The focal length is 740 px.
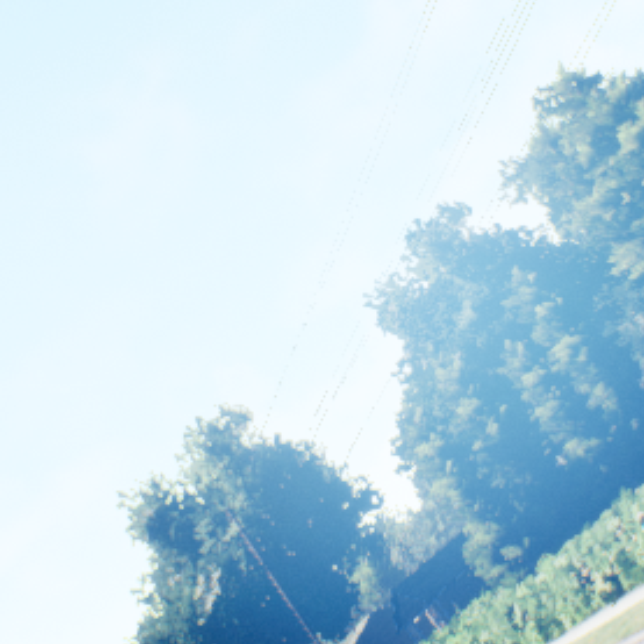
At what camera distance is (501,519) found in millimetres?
40621

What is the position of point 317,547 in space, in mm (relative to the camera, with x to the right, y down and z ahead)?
(-52, 17117, 58728)

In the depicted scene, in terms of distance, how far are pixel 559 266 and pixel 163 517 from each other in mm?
40805

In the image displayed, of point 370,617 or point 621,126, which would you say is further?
point 370,617

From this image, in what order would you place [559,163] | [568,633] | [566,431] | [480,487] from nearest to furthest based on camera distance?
1. [568,633]
2. [480,487]
3. [566,431]
4. [559,163]

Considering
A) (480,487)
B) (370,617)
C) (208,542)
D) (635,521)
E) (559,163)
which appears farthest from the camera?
(370,617)

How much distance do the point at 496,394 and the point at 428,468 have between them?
6.96 m

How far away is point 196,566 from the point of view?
56398mm

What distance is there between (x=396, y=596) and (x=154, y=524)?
18.1 metres

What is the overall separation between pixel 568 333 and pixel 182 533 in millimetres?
29964

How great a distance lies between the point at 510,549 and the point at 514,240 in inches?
1293

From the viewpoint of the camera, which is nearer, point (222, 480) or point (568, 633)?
point (568, 633)

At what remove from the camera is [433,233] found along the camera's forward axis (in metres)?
59.3

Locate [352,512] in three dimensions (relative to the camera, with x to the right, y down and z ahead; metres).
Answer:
(2.94, 16.33, 65.86)

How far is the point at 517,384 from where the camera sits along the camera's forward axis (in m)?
48.1

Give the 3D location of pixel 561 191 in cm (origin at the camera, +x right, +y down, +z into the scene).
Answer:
(1834, -995, 5453)

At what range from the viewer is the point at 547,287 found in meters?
67.3

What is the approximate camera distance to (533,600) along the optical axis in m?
21.1

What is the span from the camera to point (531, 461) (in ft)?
142

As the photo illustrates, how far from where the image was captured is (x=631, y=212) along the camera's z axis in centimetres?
5070

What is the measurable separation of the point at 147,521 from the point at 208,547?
19.6ft

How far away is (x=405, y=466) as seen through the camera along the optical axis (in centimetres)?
7140

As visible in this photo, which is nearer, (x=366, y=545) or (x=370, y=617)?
(x=366, y=545)
